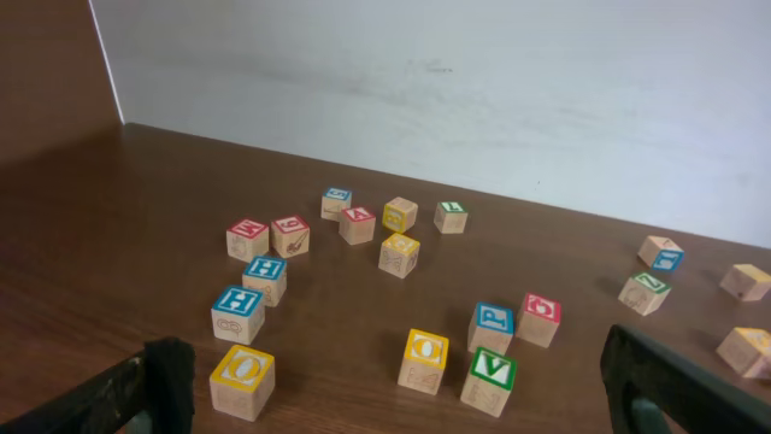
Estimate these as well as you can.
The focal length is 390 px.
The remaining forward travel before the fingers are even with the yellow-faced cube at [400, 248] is twenty-seven centimetres.
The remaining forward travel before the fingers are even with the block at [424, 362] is thirteen centimetres.
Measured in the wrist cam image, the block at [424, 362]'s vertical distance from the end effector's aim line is fourteen centimetres down.
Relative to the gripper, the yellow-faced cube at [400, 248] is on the right.
